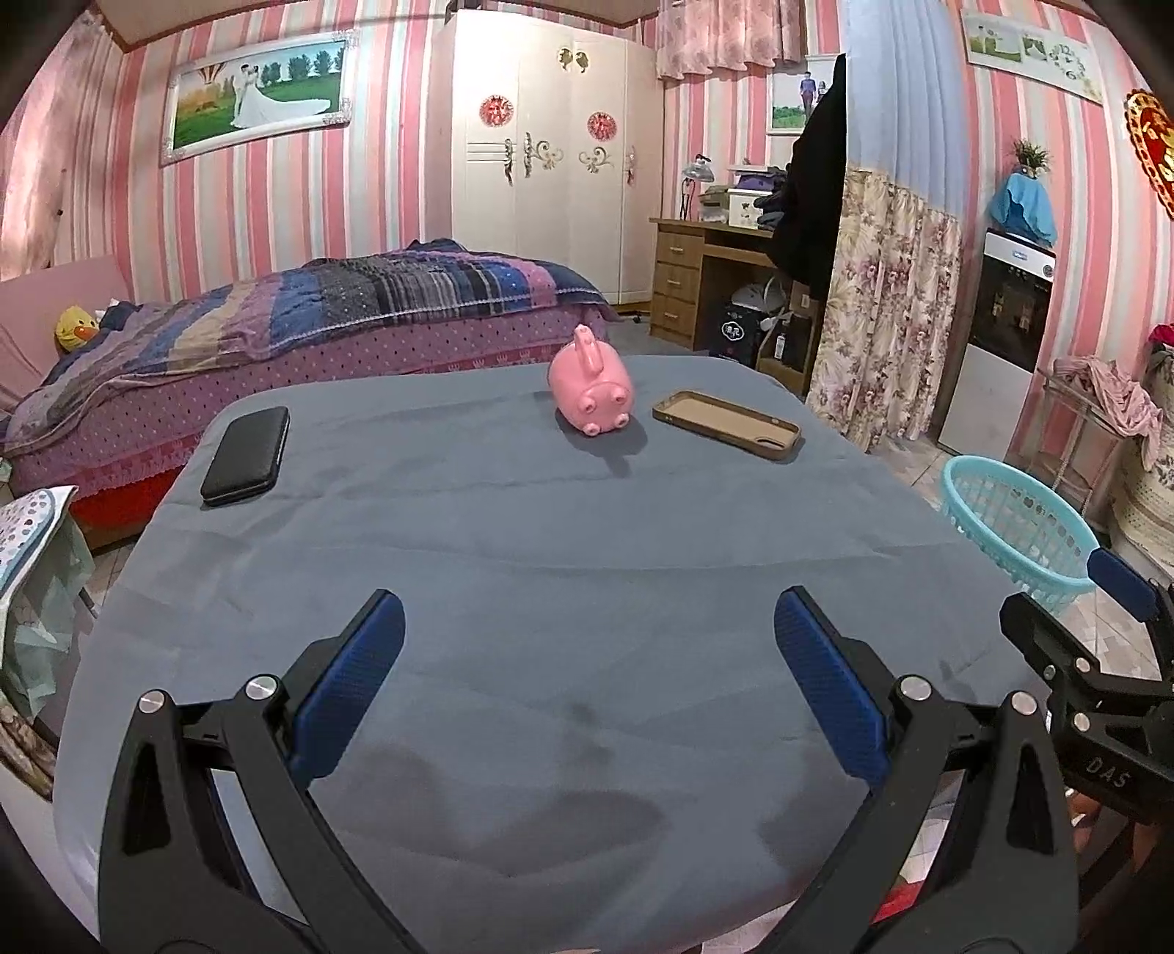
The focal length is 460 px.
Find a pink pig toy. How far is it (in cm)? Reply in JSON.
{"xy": [588, 379], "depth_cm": 40.1}
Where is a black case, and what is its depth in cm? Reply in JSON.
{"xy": [246, 461], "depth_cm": 33.7}
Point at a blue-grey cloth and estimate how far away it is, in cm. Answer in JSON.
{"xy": [588, 753], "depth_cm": 17.4}
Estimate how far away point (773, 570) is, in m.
0.28
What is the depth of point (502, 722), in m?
0.19
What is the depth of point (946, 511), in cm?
35.1
